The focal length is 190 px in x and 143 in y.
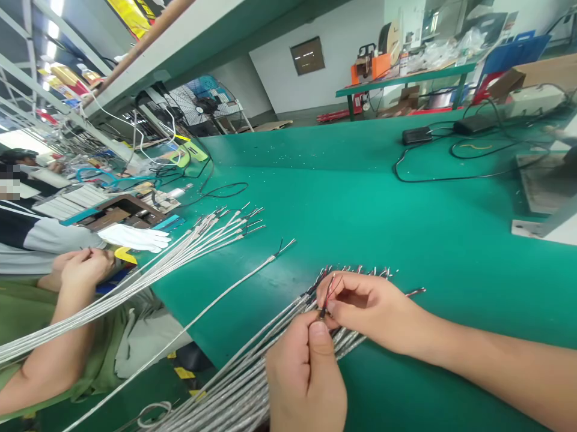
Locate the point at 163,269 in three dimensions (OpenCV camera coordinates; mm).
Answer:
(-266, 154, 444)

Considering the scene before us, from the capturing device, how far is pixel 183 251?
0.472 m

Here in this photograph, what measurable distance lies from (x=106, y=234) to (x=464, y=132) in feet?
3.503

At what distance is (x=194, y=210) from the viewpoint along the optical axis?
65.6cm

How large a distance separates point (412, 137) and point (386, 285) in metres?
0.625

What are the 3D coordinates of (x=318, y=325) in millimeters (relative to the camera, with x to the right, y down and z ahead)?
(30, 142, 182)

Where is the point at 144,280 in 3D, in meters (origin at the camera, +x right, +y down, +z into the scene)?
(-0.291, 0.177, 0.426)

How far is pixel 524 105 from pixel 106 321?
1.455m

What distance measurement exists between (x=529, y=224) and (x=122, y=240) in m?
0.816

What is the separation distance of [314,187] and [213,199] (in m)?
0.362

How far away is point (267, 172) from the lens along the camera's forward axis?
2.366 ft

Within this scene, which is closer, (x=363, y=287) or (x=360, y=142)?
(x=363, y=287)

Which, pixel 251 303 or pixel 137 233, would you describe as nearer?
pixel 251 303

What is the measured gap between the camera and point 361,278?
195mm

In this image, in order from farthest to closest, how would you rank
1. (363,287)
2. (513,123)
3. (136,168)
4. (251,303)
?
(136,168) → (513,123) → (251,303) → (363,287)

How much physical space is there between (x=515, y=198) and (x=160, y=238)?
2.624ft

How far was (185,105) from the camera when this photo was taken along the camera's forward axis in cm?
169.7

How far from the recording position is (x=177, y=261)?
454 millimetres

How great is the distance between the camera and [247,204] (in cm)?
56.6

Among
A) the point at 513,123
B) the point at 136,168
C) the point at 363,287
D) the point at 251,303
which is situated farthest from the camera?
the point at 136,168

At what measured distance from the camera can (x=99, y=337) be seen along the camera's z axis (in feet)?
1.790

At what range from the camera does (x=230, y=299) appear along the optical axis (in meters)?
0.324
